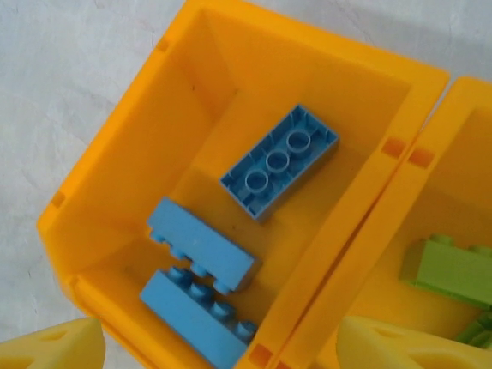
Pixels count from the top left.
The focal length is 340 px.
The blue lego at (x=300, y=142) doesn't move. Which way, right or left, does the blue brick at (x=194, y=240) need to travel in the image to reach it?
right
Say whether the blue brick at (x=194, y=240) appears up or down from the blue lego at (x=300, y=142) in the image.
down
